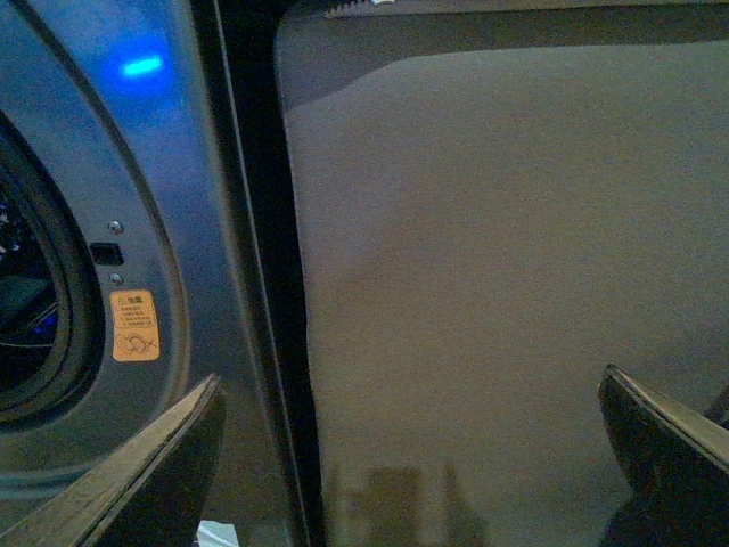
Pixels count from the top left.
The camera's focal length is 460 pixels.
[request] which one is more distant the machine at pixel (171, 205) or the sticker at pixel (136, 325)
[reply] sticker
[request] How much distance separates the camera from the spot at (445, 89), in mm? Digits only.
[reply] 237
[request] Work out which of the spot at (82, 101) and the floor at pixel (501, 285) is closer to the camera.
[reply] spot at (82, 101)
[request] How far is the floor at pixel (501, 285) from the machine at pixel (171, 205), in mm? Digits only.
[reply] 209
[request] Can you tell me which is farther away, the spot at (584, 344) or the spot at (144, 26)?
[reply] spot at (584, 344)
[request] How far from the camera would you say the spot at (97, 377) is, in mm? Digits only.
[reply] 357
